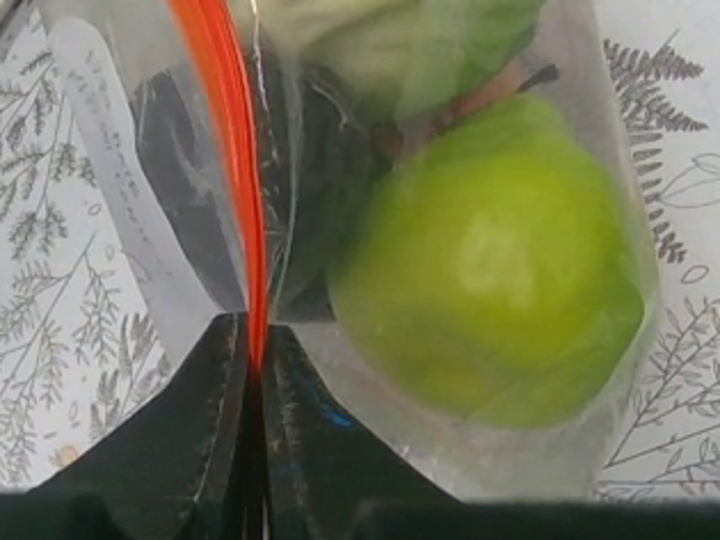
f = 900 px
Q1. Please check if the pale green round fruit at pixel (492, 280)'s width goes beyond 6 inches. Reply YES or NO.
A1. NO

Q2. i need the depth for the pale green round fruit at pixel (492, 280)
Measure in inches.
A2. 7.2

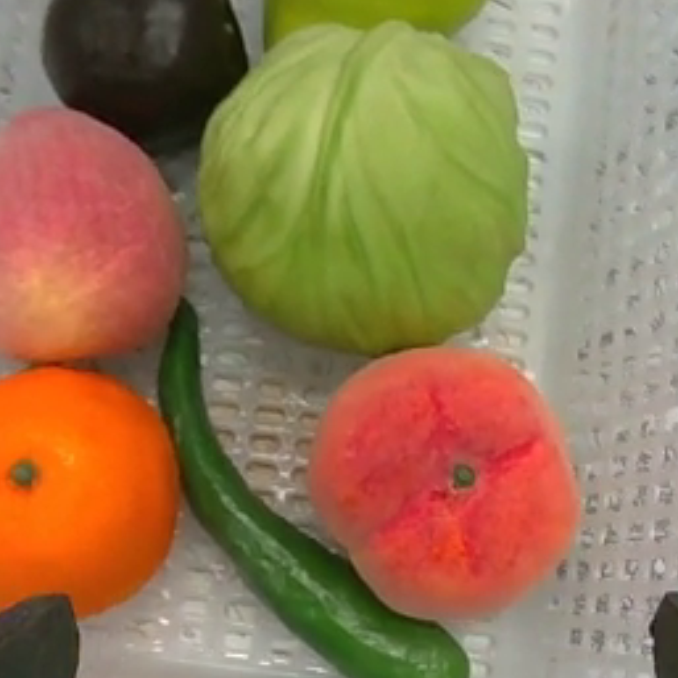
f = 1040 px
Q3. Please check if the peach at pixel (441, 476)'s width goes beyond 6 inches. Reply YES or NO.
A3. NO

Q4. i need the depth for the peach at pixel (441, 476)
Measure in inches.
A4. 10.8

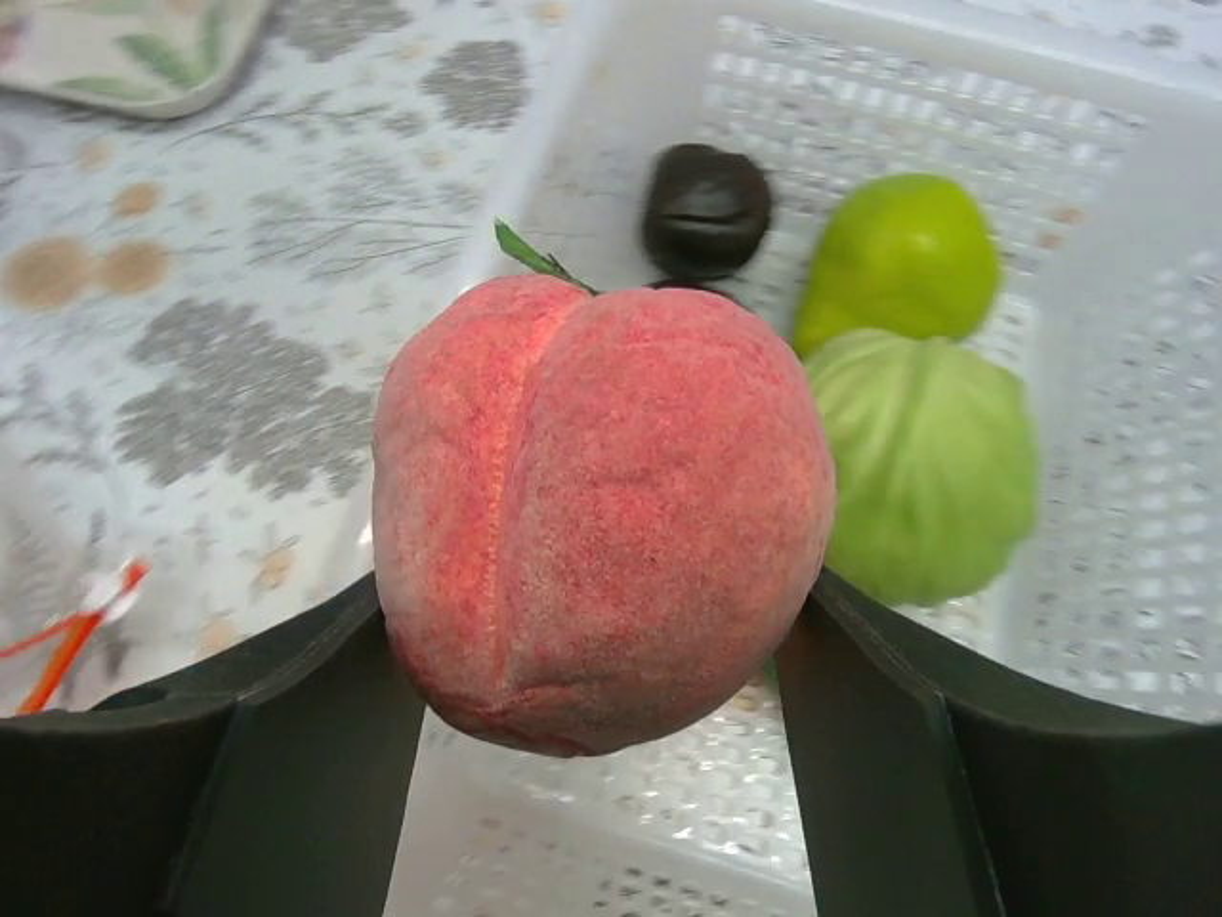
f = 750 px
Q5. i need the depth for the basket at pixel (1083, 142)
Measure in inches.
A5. 11.2

